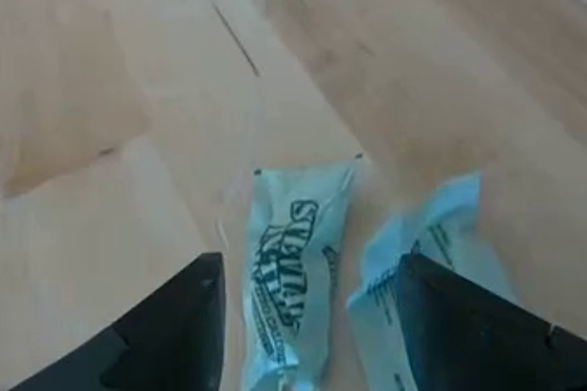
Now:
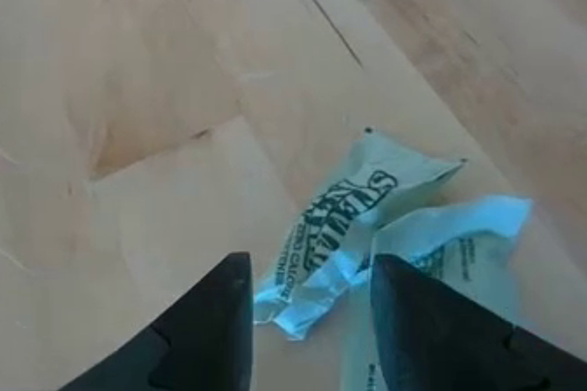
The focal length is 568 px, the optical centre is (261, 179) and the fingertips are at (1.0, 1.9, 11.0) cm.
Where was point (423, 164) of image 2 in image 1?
[323, 179]
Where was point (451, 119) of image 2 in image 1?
[342, 127]
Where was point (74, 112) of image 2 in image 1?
out of view
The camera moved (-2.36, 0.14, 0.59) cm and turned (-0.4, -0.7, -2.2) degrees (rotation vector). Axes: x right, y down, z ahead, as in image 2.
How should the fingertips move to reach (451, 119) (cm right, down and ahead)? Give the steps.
Match in image 1: (342, 127)
Lens distortion: small
Without the rotation = (342, 127) rotated by (0.4, 0.7, 2.2) degrees = (351, 126)
Parallax in x = 351 - 451 = -100 px
Pixels from centre = 351 - 261 = 90 px
Depth = (focal length * move right - pixels from centre * move ahead) / parallax = (568 * (-2.36) - 90 * 0.59) / (-100) = (-1340.48 - 53.1) / (-100) = -1393.58 / (-100) = 13.9 cm
Right of the camera = (x - centre x) * depth / focal length = (451 - 261) * 13.9 / 568 = 4.6 cm
Down from the camera = (y - centre y) * depth / focal length = (119 - 179) * 13.9 / 568 = -1.5 cm
Offset = (right, down, depth) - fingertips = (4.6, -1.5, 13.9) - (1.0, 1.9, 11.0) = (3.6, -3.4, 2.9) cm
Between the fingers? no
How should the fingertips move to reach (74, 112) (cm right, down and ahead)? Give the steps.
Match in image 1: out of view, so can't triangulate
Depth ~ 15.8 cm
Right of the camera = (x - centre x) * depth / focal length = (74 - 261) * 15.8 / 568 = -5.2 cm
Down from the camera = (y - centre y) * depth / focal length = (112 - 179) * 15.8 / 568 = -1.9 cm
Offset = (right, down, depth) - fingertips = (-5.2, -1.9, 15.8) - (1.0, 1.9, 11.0) = (-6.2, -3.8, 4.8) cm
Between the fingers? no
